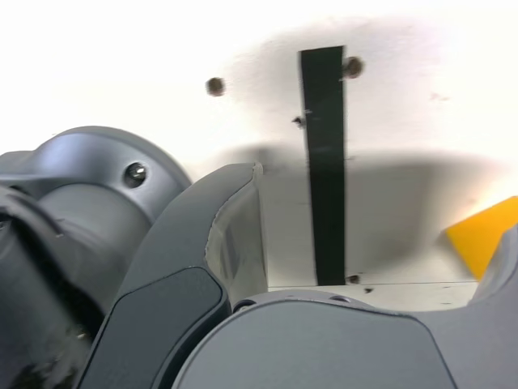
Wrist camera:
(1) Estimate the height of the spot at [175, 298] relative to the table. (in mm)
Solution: 111 millimetres.
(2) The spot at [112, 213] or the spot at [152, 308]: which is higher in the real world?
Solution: The spot at [152, 308].
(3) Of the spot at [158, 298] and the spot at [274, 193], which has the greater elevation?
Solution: The spot at [158, 298].
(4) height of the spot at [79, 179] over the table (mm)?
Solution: 17 millimetres.
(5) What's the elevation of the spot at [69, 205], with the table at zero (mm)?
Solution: 36 millimetres.
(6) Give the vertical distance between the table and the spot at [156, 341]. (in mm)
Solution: 121 millimetres.
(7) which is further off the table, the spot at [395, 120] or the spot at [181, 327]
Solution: The spot at [181, 327].
